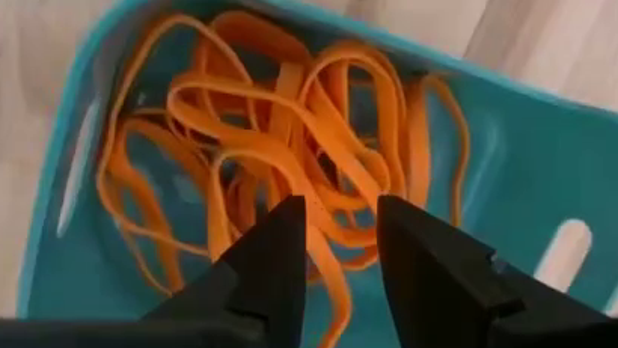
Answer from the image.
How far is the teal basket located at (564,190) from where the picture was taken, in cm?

17.8 centimetres.

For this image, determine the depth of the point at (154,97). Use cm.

14.3 centimetres.

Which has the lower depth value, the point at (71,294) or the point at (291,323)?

The point at (291,323).

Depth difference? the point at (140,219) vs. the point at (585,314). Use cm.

9.2 centimetres.

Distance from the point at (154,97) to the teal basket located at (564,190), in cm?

14.5 centimetres.

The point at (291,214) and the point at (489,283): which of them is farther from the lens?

The point at (291,214).

